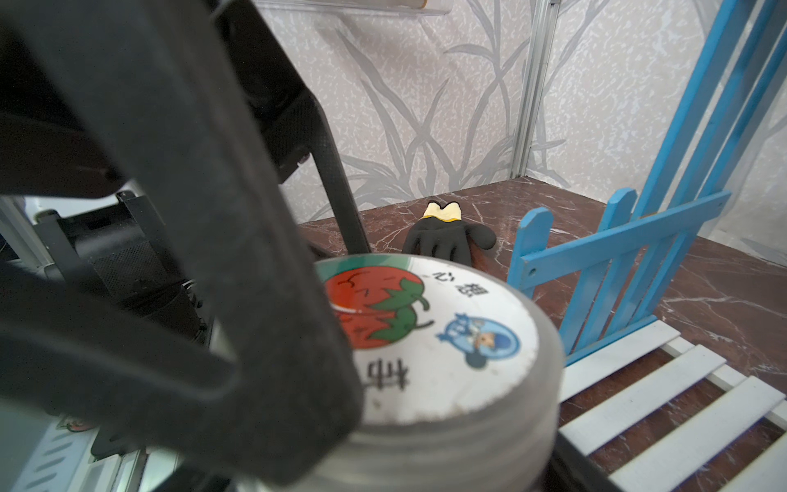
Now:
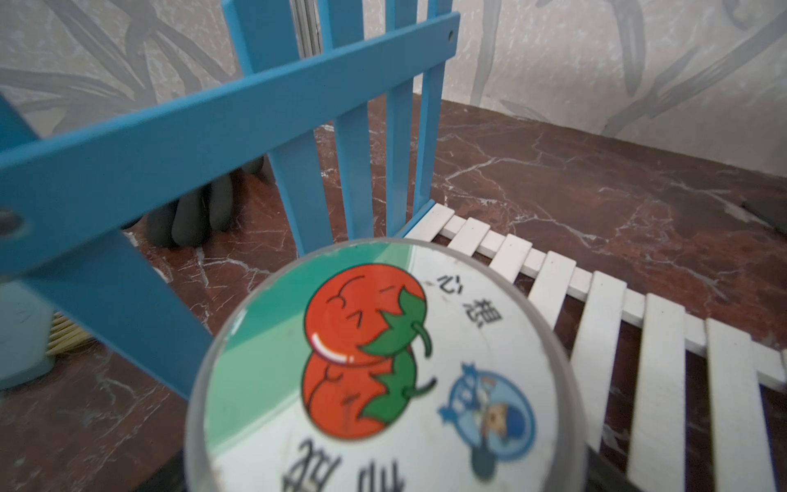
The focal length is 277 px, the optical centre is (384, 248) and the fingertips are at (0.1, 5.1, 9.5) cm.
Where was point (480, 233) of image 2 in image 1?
[712, 363]
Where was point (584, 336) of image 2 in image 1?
out of view
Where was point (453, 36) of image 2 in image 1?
[722, 205]
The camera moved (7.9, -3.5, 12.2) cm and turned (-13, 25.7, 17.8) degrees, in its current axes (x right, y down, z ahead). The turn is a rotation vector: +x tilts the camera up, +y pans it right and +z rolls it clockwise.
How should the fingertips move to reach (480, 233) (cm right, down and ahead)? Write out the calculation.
Match in image 1: (712, 363)
Lens distortion: small
With the camera's turn undone = (712, 363) rotated by (13, -25.7, -17.8) degrees = (509, 216)
Parallax in x = 509 − 480 = 29 px
Pixels from centre = 509 − 384 = 125 px
Depth = (focal length × move right − pixels from centre × move ahead) ÷ parallax = (277 × 7.9 − 125 × 12.2) ÷ 29 = (2188.3 − 1525) ÷ 29 = 663.3 ÷ 29 = 22.9 cm
Right of the camera = (x − centre x) × depth ÷ focal length = (480 − 384) × 22.9 ÷ 277 = 7.9 cm
Down from the camera = (y − centre y) × depth ÷ focal length = (233 − 248) × 22.9 ÷ 277 = -1.2 cm
From the fingertips = (right, down, depth) − fingertips = (7.9, -1.2, 22.9) − (0.1, 5.1, 9.5) = (7.8, -6.3, 13.4) cm
Between the fingers? no
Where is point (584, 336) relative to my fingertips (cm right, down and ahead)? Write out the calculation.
Match in image 1: out of view, so can't triangulate
Depth ≈ 16.3 cm
Right of the camera ≈ 11.8 cm
Down from the camera ≈ 4.9 cm
From the fingertips = (right, down, depth) − fingertips = (11.8, 4.9, 16.3) − (0.1, 5.1, 9.5) = (11.7, -0.2, 6.8) cm
Between the fingers? no
